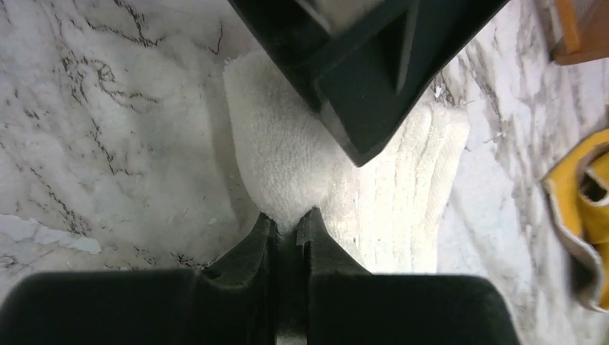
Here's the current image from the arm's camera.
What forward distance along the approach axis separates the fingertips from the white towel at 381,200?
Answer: 2.1 cm
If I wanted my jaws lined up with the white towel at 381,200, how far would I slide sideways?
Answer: right: 5.0 cm
